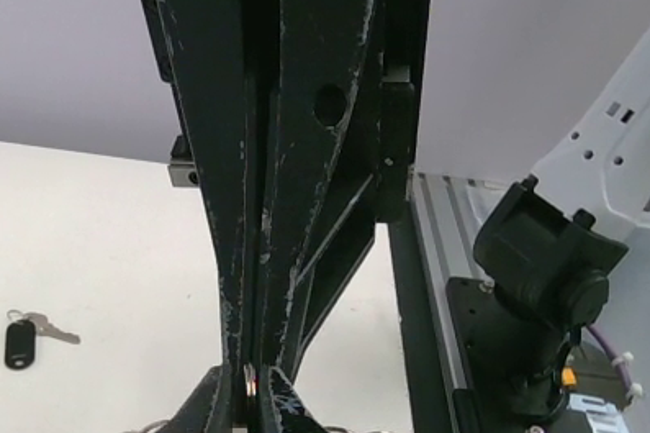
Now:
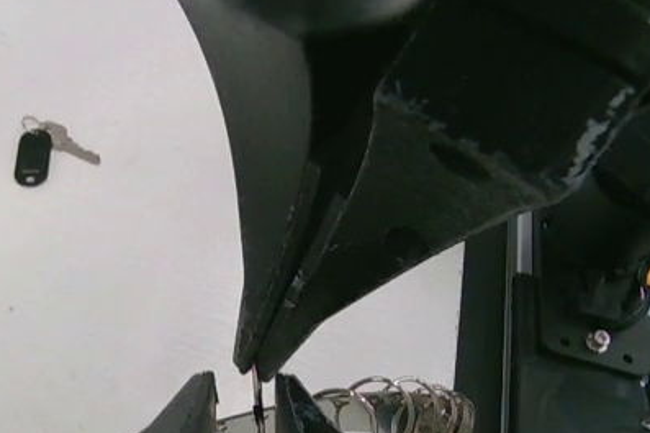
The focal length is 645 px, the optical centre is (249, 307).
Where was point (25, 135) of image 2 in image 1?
[11, 326]
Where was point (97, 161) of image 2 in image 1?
[77, 341]
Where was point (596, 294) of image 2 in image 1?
[523, 396]
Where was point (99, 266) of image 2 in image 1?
[90, 430]
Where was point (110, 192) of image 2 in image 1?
[92, 366]
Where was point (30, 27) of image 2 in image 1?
[5, 237]
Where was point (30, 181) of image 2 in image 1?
[19, 364]
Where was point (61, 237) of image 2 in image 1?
[52, 409]
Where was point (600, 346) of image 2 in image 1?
out of view
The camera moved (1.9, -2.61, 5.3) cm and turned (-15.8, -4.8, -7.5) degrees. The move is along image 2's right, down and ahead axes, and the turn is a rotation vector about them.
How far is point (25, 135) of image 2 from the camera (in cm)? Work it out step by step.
Same point in image 1: (11, 326)
Lens distortion: small
Without the rotation = (11, 326) rotated by (15.8, 4.8, 7.5) degrees = (75, 119)
Parallax in x = 75 - 25 = 50 px
Pixels from centre = 75 - 249 = -174 px
Depth = (focal length * move right - pixels from centre * move ahead) / parallax = (645 * 1.9 - (-174) * 5.3) / 50 = (1225.5 - (-922.2)) / 50 = 2147.7 / 50 = 43.0 cm
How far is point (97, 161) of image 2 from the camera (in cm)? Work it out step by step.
Same point in image 1: (77, 341)
Lens distortion: small
Without the rotation = (77, 341) rotated by (15.8, 4.8, 7.5) degrees = (139, 142)
Parallax in x = 139 - 97 = 42 px
Pixels from centre = 139 - 249 = -110 px
Depth = (focal length * move right - pixels from centre * move ahead) / parallax = (645 * 1.9 - (-110) * 5.3) / 42 = (1225.5 - (-583)) / 42 = 1808.5 / 42 = 43.1 cm
